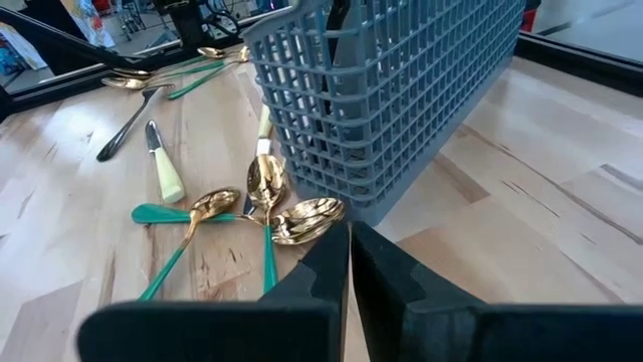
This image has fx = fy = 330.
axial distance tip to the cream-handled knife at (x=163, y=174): 209 millimeters
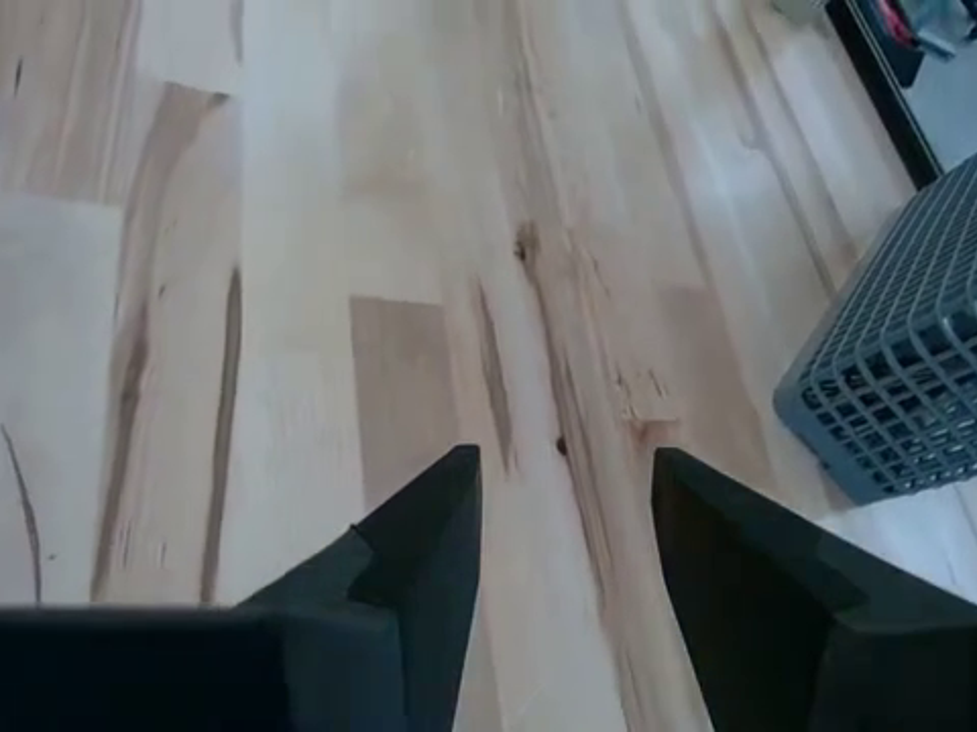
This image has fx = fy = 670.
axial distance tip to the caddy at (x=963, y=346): 187 millimeters
